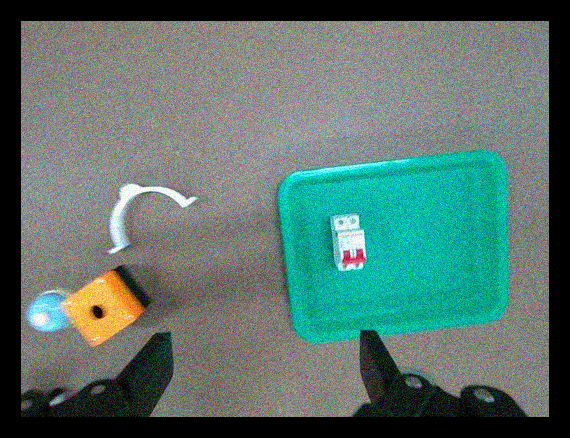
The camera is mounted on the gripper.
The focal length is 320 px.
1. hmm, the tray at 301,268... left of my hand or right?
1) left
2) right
2) right
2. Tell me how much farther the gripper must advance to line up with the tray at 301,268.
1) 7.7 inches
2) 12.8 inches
2) 12.8 inches
